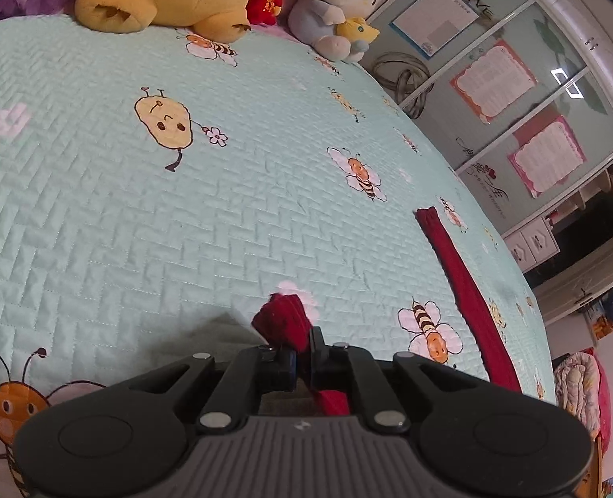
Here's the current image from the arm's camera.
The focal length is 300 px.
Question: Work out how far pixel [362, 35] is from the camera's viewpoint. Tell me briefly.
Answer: Approximately 37.8 inches.

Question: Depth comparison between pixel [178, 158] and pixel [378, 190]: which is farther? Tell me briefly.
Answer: Looks like pixel [378, 190].

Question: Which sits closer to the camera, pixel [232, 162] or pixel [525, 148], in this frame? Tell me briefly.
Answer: Going with pixel [232, 162].

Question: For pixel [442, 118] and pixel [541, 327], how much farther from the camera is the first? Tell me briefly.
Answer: Pixel [442, 118] is 31.7 inches farther back.

